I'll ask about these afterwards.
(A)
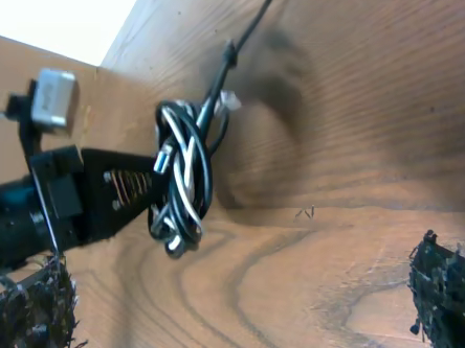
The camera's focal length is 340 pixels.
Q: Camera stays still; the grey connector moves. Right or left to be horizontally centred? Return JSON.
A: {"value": "right"}
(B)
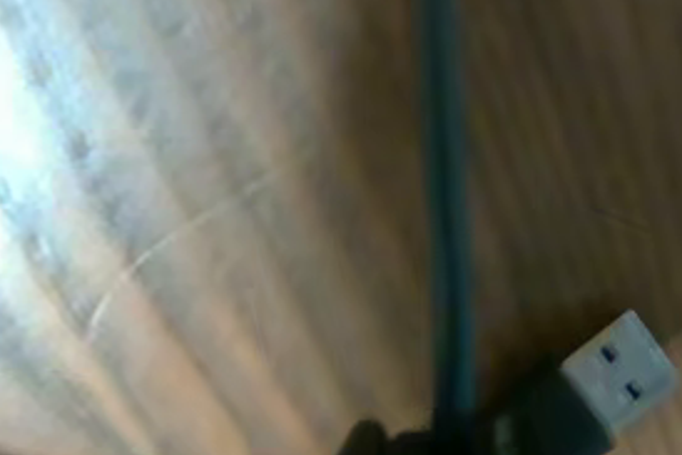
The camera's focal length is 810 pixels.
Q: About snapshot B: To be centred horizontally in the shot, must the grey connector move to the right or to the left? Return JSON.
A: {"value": "left"}
